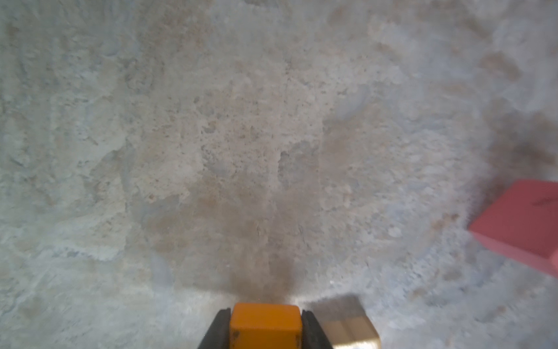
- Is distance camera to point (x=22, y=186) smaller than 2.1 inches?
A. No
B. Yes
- A. No
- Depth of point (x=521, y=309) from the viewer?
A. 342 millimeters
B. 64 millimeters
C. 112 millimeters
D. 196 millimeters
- C. 112 millimeters
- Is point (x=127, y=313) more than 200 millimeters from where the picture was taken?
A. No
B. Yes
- A. No
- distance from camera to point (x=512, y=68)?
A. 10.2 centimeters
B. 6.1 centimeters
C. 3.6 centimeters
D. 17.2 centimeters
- A. 10.2 centimeters
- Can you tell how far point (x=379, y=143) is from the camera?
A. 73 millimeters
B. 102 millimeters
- B. 102 millimeters
